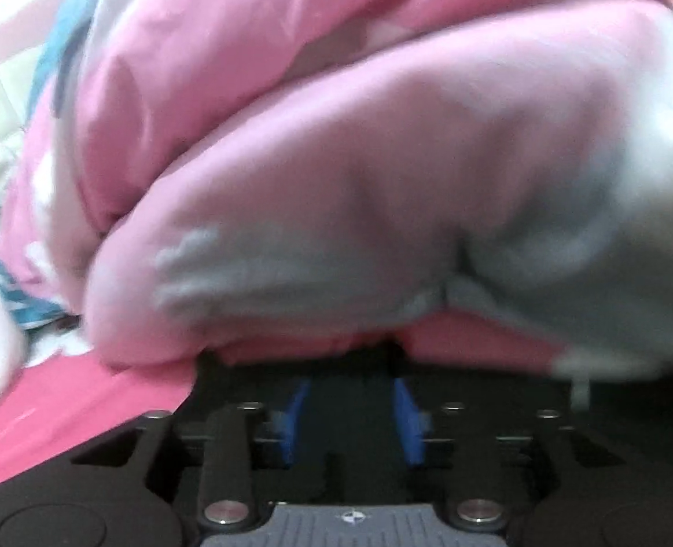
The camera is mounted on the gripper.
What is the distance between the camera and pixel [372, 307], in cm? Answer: 20.9
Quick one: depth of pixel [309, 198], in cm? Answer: 16.3
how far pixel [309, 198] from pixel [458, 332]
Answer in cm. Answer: 11.0
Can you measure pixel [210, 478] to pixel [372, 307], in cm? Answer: 15.0
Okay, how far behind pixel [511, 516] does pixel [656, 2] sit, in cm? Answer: 4.6
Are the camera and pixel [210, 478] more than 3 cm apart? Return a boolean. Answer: True
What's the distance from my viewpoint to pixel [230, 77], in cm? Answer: 15.0
